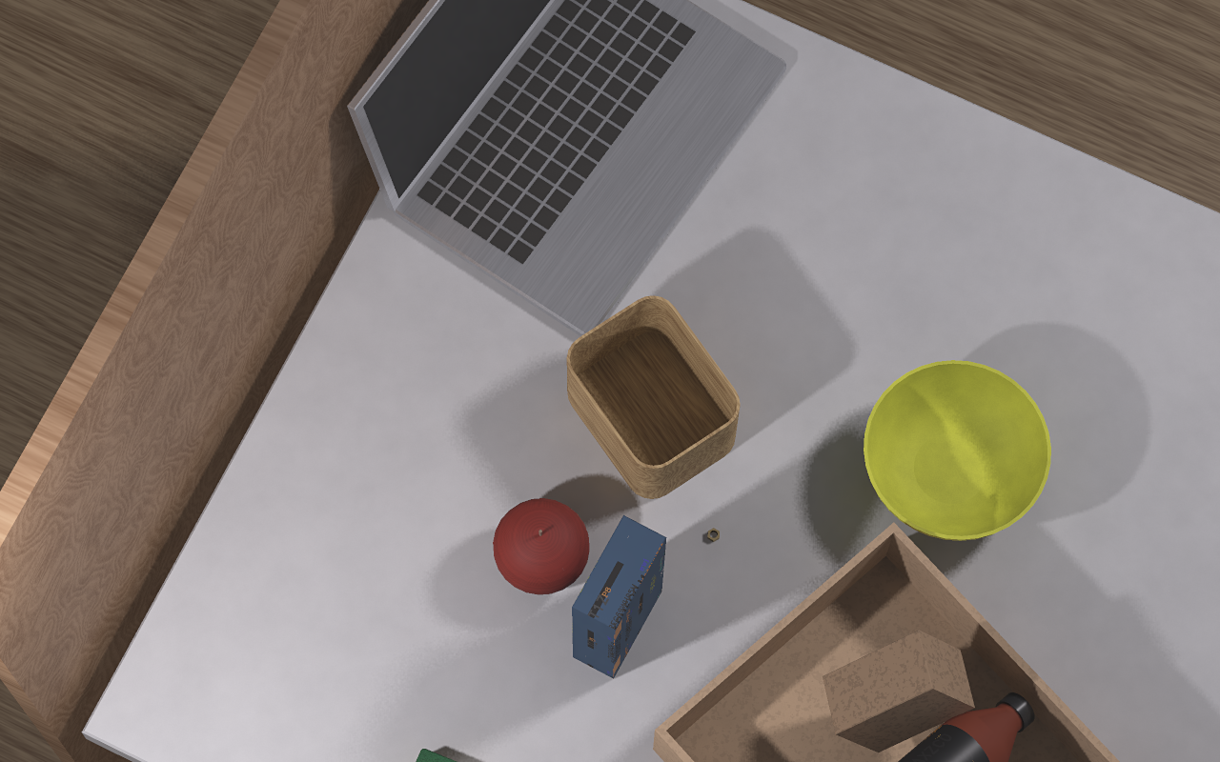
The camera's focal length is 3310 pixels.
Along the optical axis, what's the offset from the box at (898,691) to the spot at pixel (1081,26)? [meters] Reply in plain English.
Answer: The distance from the camera to the spot at pixel (1081,26) minus the distance to the box at (898,691) comes out to 1.04 meters.
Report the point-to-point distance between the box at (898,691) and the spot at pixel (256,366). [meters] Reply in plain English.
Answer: Measured point to point, the box at (898,691) and the spot at pixel (256,366) are 0.62 meters apart.
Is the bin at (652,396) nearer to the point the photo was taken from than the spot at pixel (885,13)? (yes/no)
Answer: Yes
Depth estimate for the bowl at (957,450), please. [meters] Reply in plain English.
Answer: The camera sees the bowl at (957,450) at a depth of 2.78 meters.
